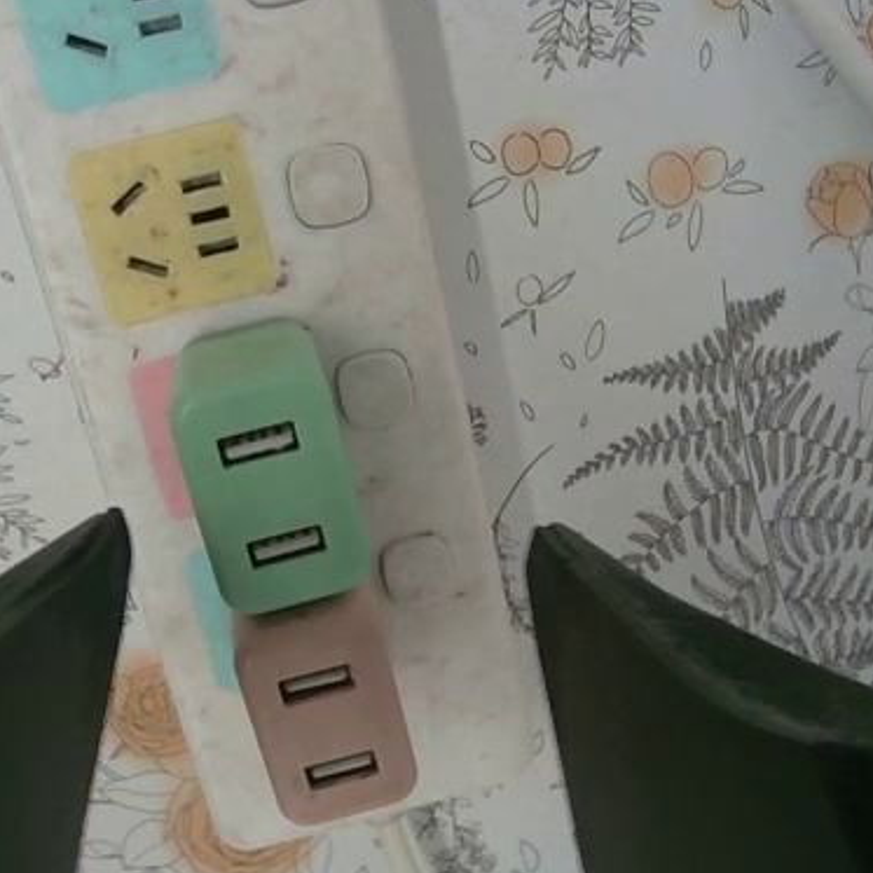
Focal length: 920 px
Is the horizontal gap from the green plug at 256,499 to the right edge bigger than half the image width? yes
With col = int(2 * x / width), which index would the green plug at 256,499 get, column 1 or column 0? column 0
